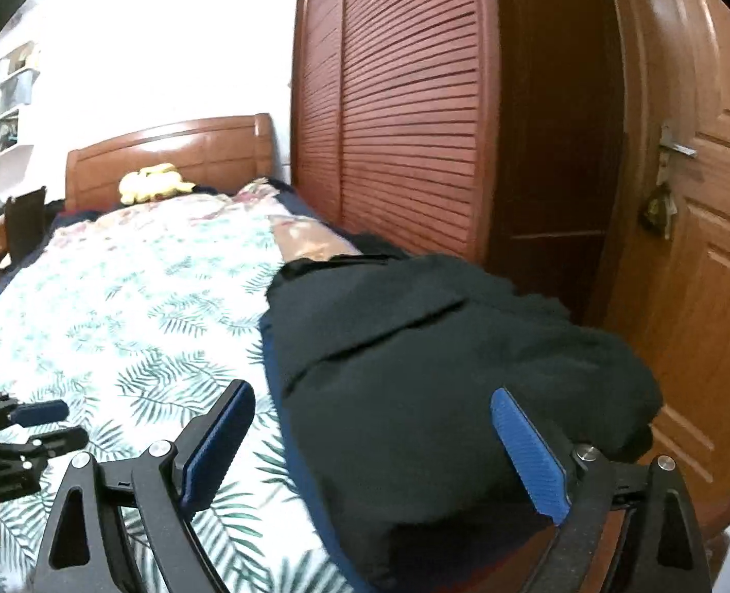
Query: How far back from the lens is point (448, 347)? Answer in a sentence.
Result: From the viewpoint of this photo, point (448, 347) is 19.4 centimetres away.
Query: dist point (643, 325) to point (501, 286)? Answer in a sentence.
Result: The segment joining point (643, 325) and point (501, 286) has a length of 73.1 centimetres.
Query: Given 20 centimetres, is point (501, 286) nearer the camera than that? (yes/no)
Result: No
